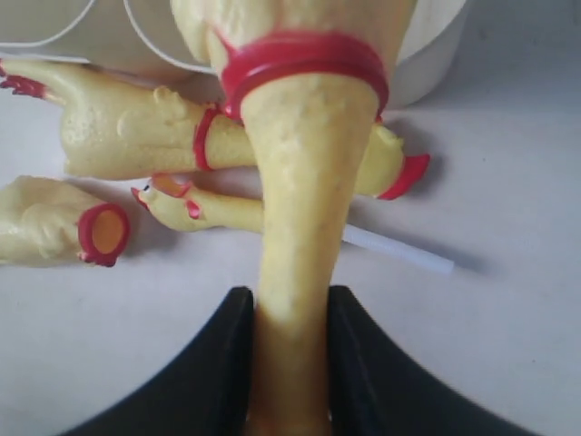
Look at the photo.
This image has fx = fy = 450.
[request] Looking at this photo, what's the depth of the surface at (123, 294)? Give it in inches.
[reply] 16.4 in
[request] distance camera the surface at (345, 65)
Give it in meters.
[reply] 0.088 m
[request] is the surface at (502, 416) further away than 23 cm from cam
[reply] yes
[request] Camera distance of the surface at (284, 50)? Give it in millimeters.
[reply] 87 mm
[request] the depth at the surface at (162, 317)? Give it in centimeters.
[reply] 40.3 cm
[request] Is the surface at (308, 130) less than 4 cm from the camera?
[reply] no
